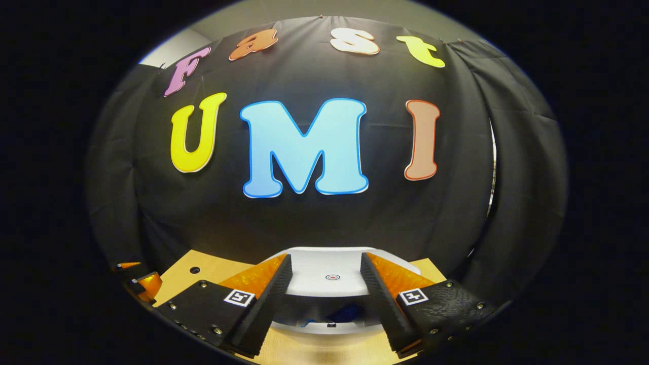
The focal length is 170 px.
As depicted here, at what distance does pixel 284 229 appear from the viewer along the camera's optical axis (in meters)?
0.480

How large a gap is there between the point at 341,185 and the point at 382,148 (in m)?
0.169

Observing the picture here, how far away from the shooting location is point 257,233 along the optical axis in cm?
48.6

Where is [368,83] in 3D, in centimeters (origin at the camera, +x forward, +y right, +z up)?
(38.9, 13.2, 36.2)

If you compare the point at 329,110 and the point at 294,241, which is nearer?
the point at 329,110

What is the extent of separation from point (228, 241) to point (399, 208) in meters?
0.628

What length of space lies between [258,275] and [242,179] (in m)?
0.393

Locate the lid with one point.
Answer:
(329,276)

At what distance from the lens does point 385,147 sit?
428 millimetres

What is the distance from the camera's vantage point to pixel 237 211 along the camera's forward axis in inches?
18.02

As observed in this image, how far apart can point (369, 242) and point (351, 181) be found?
0.877 feet

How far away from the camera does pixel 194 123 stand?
0.383 metres

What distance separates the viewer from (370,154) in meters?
0.428

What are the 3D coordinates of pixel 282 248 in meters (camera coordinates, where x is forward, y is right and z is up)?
(0.507, -0.148, -0.236)

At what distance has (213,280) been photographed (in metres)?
0.407

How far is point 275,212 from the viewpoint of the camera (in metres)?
0.459

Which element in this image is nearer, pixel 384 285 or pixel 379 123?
pixel 384 285

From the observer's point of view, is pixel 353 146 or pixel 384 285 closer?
pixel 384 285
